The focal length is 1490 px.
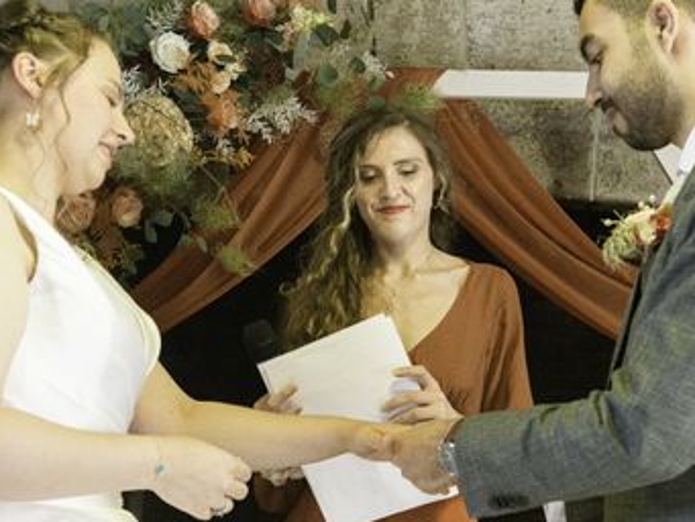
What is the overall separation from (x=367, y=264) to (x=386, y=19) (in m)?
0.75

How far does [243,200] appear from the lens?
363 cm

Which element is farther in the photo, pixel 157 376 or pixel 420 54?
pixel 420 54

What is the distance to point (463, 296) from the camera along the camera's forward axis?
3.45m

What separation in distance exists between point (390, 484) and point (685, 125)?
1.12m

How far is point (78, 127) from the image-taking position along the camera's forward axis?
246cm

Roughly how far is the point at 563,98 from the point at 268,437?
59.3 inches

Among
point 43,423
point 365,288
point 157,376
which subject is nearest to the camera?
point 43,423

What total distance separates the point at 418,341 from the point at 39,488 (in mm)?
1416

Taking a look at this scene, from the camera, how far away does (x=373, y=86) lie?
3654 millimetres

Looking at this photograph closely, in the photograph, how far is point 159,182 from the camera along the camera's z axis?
3.48 meters

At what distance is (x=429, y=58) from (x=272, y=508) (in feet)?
4.17

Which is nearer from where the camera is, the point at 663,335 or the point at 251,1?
the point at 663,335

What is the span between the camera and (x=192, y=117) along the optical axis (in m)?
3.54

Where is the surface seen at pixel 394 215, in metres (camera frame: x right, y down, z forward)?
(0.11, -0.11, 3.45)

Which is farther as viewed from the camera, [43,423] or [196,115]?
[196,115]

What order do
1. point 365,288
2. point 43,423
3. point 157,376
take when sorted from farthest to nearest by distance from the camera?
point 365,288 > point 157,376 > point 43,423

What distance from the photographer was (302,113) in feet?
11.8

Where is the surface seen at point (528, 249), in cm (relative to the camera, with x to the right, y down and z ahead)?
(45, -3, 370)

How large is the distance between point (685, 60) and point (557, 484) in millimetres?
736

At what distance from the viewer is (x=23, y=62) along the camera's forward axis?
243 cm

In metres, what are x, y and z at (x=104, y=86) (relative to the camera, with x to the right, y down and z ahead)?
(-0.41, -0.29, 2.51)

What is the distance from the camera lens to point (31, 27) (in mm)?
2483
